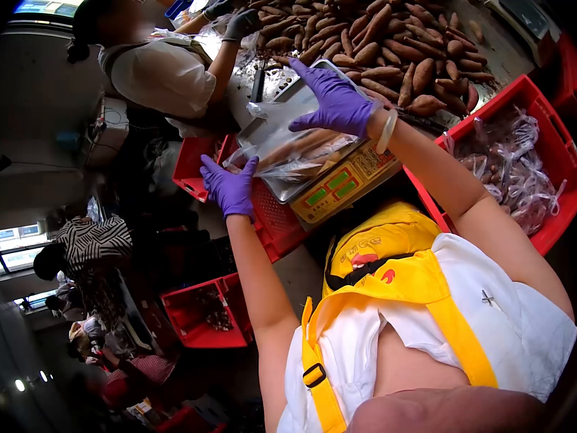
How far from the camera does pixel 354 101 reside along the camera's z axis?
262 millimetres

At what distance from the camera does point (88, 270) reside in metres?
0.871

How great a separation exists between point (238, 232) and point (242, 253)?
0.126 ft

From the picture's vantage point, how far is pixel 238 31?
1.550ft

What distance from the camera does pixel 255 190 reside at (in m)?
1.034

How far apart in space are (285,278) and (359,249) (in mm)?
1366

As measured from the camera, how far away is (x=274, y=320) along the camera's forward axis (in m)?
0.345

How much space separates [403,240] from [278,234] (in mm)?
638

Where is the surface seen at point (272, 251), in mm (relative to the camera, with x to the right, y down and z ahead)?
(-68, 147, 938)

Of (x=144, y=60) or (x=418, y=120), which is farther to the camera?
(x=418, y=120)

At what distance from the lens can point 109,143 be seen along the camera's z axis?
129.9cm

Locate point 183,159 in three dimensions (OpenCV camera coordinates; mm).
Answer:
(-831, -451, 1576)

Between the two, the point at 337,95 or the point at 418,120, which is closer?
the point at 337,95

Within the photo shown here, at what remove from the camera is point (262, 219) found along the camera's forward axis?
39.02 inches

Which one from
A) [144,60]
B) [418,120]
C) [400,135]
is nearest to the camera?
[400,135]

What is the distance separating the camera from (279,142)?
528 mm

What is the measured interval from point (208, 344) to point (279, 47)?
196.5cm

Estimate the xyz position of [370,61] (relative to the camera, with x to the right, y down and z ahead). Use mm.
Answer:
(238, -448, 496)

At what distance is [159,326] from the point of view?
1.284 metres

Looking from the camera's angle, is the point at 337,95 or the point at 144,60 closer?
the point at 337,95

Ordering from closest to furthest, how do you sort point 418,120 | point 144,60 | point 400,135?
point 400,135, point 144,60, point 418,120

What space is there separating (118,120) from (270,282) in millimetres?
1864

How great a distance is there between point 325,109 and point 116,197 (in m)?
1.944
